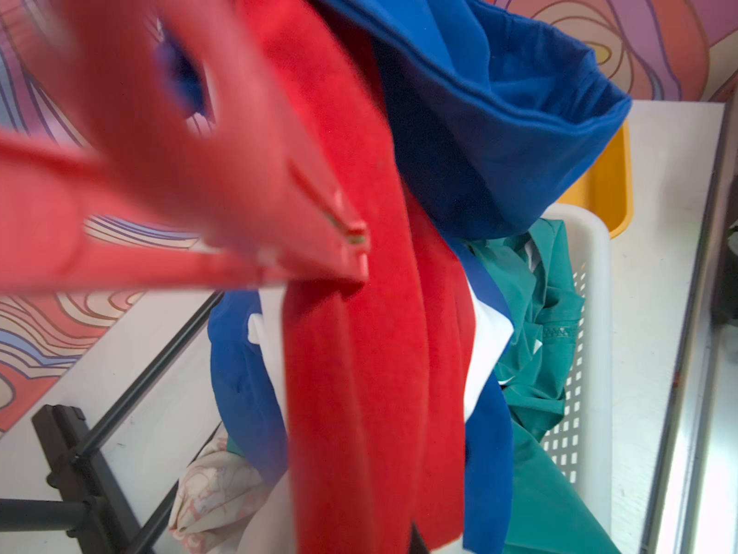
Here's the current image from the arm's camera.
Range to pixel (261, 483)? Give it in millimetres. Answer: 231 mm
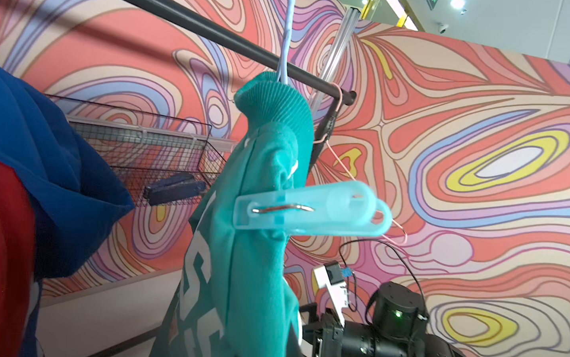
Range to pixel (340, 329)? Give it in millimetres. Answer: 417 mm
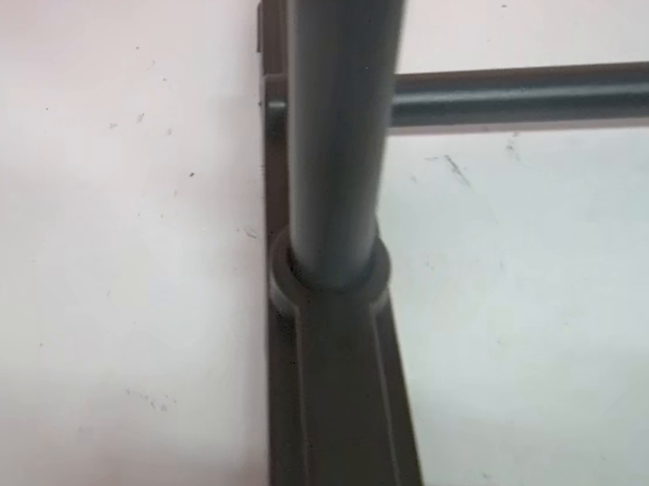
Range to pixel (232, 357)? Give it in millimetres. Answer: 192 mm
